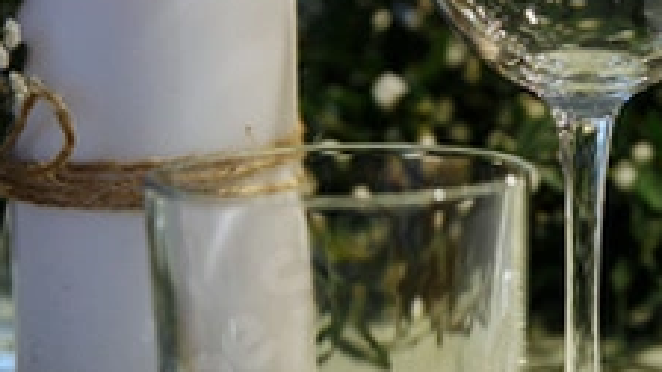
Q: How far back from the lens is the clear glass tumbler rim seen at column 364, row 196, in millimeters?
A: ~610 mm
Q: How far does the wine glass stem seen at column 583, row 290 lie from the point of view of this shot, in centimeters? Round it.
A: ~69 cm
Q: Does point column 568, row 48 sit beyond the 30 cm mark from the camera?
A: yep
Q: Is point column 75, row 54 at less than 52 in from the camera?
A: yep
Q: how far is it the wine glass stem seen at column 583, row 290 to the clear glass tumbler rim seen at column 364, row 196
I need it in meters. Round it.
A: ~0.10 m
